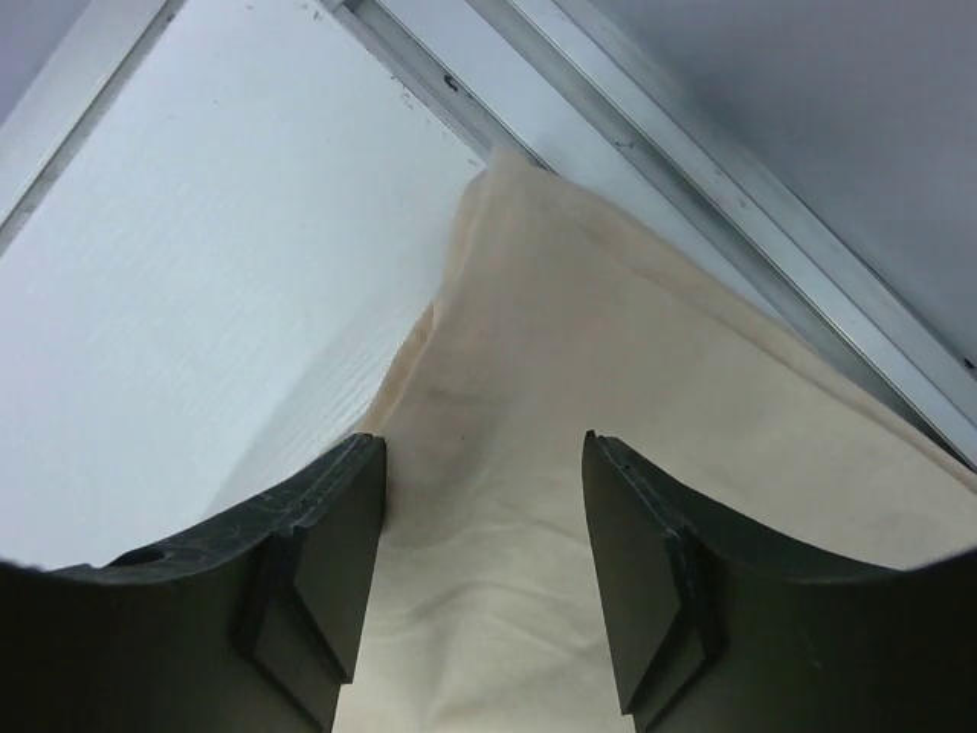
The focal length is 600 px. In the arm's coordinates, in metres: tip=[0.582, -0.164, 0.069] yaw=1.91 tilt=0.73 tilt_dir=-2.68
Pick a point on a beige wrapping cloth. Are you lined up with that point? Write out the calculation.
Beige wrapping cloth: at (568, 324)
Where the gripper would land, going straight down: (490, 405)
Offset right in the picture ≈ 0.024 m
Offset up in the picture ≈ 0.026 m
Picture right, in the arm's axes = (cos(yaw), sin(yaw)) = (cos(1.91), sin(1.91)) = (-0.333, 0.943)
Picture up, in the arm's axes = (-sin(yaw), cos(yaw)) = (-0.943, -0.333)
Move = offset right × picture right + offset up × picture up = 0.024 × (-0.333, 0.943) + 0.026 × (-0.943, -0.333) = (-0.033, 0.014) m
New position = tip + move = (0.582, -0.164) + (-0.033, 0.014) = (0.549, -0.150) m
Distance to move = √((-0.033)² + 0.014²) = 0.036 m
Lined up (within 0.02 m)? 0.036 ≥ 0.02, so no
